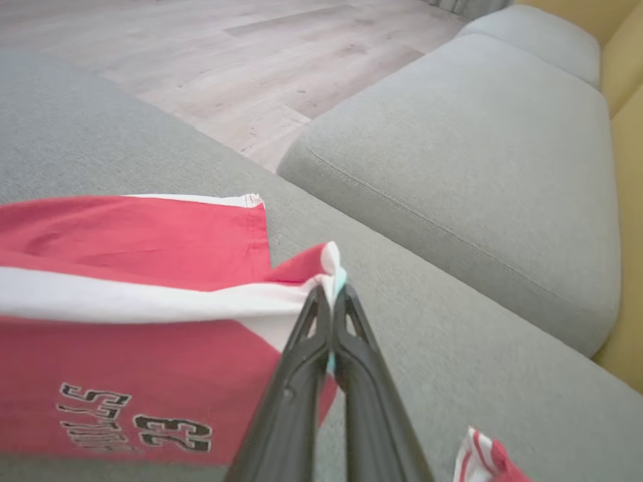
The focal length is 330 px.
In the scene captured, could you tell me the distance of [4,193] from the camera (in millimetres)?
285

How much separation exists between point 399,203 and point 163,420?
40.2 centimetres

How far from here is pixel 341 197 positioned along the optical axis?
19.62 inches

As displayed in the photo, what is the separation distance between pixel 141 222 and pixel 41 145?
0.165m

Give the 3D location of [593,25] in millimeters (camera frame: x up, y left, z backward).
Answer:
(1213, -1524, -1840)

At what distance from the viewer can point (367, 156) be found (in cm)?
50.4

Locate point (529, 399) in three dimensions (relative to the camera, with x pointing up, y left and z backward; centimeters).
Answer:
(-13.6, -17.8, -26.6)

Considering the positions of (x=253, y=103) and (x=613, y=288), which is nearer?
(x=613, y=288)

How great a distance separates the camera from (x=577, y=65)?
1.217m

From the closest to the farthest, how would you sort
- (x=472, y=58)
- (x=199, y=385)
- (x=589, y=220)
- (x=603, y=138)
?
(x=199, y=385)
(x=589, y=220)
(x=603, y=138)
(x=472, y=58)

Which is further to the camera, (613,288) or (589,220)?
(589,220)

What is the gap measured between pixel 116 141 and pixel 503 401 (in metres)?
0.458

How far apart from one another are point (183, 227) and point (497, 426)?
30.3 cm

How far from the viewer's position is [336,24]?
1.999 metres

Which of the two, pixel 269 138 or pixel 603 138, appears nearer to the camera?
pixel 603 138

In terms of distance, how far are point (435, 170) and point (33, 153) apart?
1.586 ft

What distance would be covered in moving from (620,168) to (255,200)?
0.904 metres

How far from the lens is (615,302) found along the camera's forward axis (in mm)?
435

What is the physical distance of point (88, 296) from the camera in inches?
4.99

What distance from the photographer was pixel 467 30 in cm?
134.3

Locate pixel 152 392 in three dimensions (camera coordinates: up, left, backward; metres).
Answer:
(-0.063, 0.071, -0.133)

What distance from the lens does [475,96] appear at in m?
0.697

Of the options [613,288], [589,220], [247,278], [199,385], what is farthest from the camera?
[589,220]
